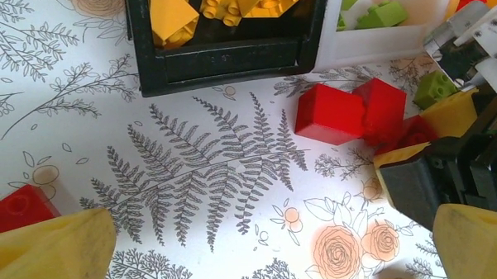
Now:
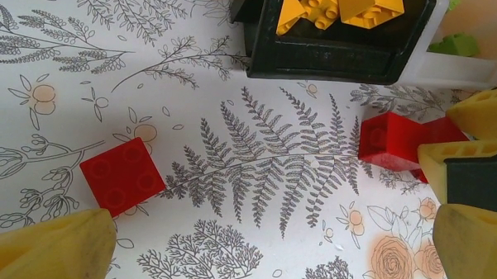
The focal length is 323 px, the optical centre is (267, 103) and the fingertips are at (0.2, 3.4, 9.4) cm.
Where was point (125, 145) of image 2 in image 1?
[9, 197]
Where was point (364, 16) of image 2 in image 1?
[264, 6]
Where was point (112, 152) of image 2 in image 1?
out of view
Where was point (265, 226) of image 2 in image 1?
[191, 243]
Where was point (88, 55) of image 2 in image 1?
out of view
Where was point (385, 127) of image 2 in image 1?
[311, 115]
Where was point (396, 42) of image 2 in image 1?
[302, 28]
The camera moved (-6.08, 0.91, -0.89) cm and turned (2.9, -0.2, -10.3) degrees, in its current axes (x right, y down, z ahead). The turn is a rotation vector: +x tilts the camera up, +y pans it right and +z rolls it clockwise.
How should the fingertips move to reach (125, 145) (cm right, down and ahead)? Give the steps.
In image 1: (9, 197)
Lens distortion: small
Without the rotation = (9, 197) rotated by (-2.9, 0.2, 10.3) degrees = (-7, 166)
Disparity in x = -7 − 125 = -132 px
Pixels from centre = -7 − 267 = -274 px
Depth = (focal length × move right − pixels from centre × move ahead) / disparity = (323 × (-6.08) − (-274) × (-0.89)) / (-132) = (-1963.84 − 243.86) / (-132) = -2207.7 / (-132) = 16.7 cm
Right of the camera = (x − centre x) × depth / focal length = (125 − 267) × 16.7 / 323 = -7.3 cm
Down from the camera = (y − centre y) × depth / focal length = (145 − 103) × 16.7 / 323 = 2.2 cm
From the fingertips = (right, down, depth) − fingertips = (-7.3, 2.2, 16.7) − (0.2, 3.4, 9.4) = (-7.5, -1.2, 7.3) cm
Is that point where the fingertips would close? no
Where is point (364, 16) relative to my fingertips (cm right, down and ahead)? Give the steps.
In image 1: (264, 6)
Lens distortion: small
Without the rotation = (264, 6) rotated by (-2.9, 0.2, 10.3) degrees = (281, 25)
Disparity in x = 281 − 364 = -83 px
Pixels from centre = 281 − 267 = 14 px
Depth = (focal length × move right − pixels from centre × move ahead) / disparity = (323 × (-6.08) − 14 × (-0.89)) / (-83) = (-1963.84 − (-12.46)) / (-83) = -1951.38 / (-83) = 23.5 cm
Right of the camera = (x − centre x) × depth / focal length = (364 − 267) × 23.5 / 323 = 7.1 cm
Down from the camera = (y − centre y) × depth / focal length = (16 − 103) × 23.5 / 323 = -6.3 cm
From the fingertips = (right, down, depth) − fingertips = (7.1, -6.3, 23.5) − (0.2, 3.4, 9.4) = (6.9, -9.7, 14.1) cm
Is that point where the fingertips would close? no
